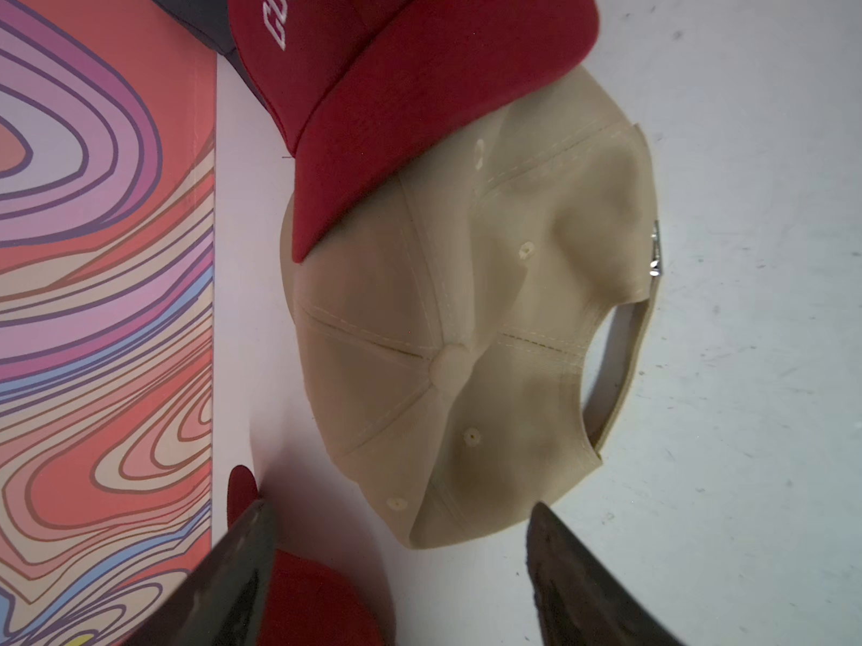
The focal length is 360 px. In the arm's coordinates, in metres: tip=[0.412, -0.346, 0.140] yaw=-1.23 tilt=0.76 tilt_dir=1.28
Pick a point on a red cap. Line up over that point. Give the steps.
Red cap: pixel (373, 75)
Going straight down, the gripper lands at: (520, 421)
Gap right in the image ≈ -0.034 m
Gap up in the image ≈ 0.134 m
Image right, in the arm's axes = (cos(yaw), sin(yaw)) = (cos(-1.23), sin(-1.23)) = (0.334, -0.942)
Image up, in the arm's axes = (-sin(yaw), cos(yaw)) = (0.942, 0.334)
Move = gap right × image right + gap up × image up = -0.034 × (0.334, -0.942) + 0.134 × (0.942, 0.334) = (0.115, 0.077) m
Goal = tip + move = (0.412, -0.346) + (0.115, 0.077) = (0.527, -0.269) m
Distance to move = √(0.115² + 0.077²) = 0.138 m
Lined up already (within 0.02 m)? 0.138 ≥ 0.02, so no
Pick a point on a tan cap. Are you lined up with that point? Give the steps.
Tan cap: pixel (452, 299)
Going straight down, the gripper lands at: (520, 421)
Gap right in the image ≈ -0.002 m
Gap up in the image ≈ 0.055 m
Image right, in the arm's axes = (cos(yaw), sin(yaw)) = (cos(-1.23), sin(-1.23)) = (0.334, -0.942)
Image up, in the arm's axes = (-sin(yaw), cos(yaw)) = (0.942, 0.334)
Move = gap right × image right + gap up × image up = -0.002 × (0.334, -0.942) + 0.055 × (0.942, 0.334) = (0.051, 0.020) m
Goal = tip + move = (0.412, -0.346) + (0.051, 0.020) = (0.463, -0.326) m
Distance to move = √(0.051² + 0.020²) = 0.055 m
Lined up (within 0.02 m)? 0.055 ≥ 0.02, so no
